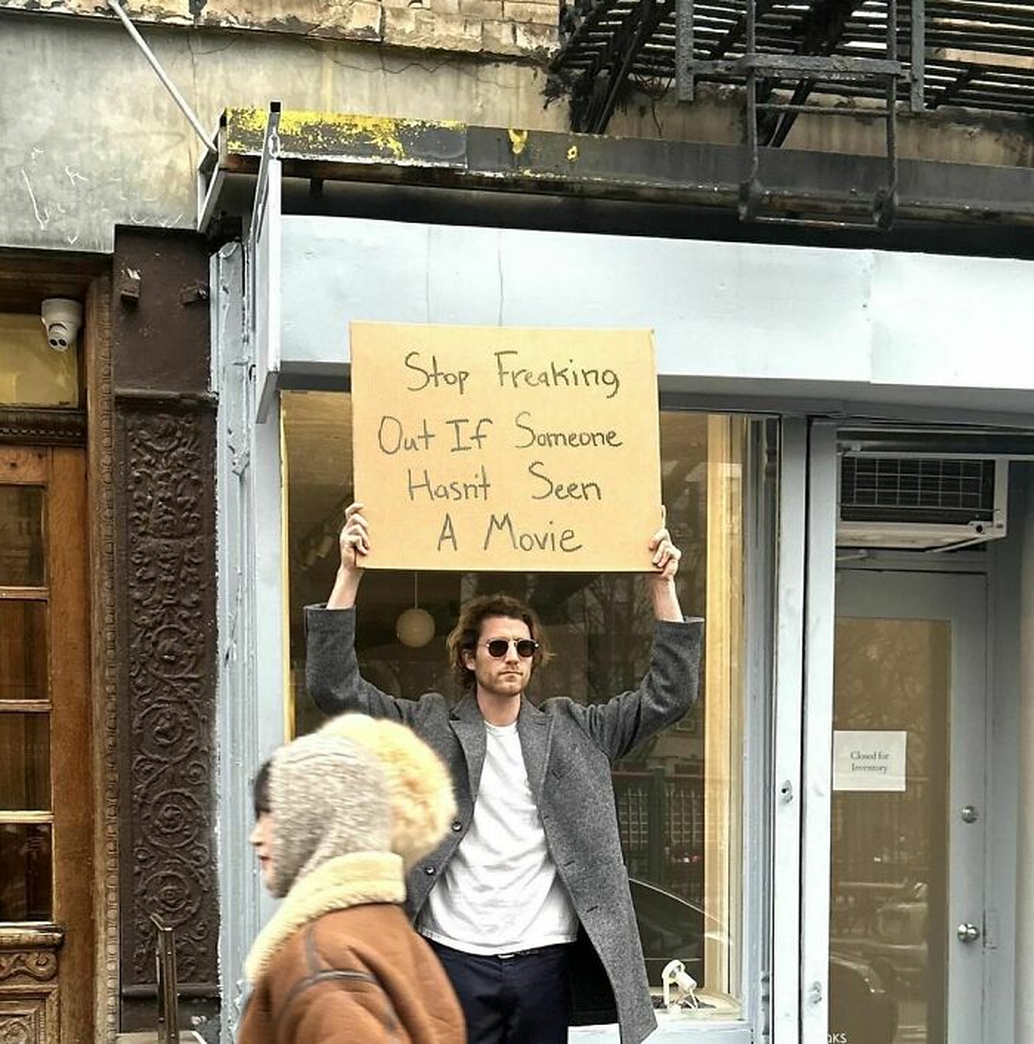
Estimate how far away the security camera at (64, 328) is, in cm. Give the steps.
Edges: (61, 297), (61, 352)
Real size ≈ 20.0 cm
Apparent size = 352 − 297 = 55 px
Focal length ≈ 1520 px
Distance from the camera = focal length × real size ÷ apparent size = 1520 × 20.0 ÷ 55 = 552.7 cm
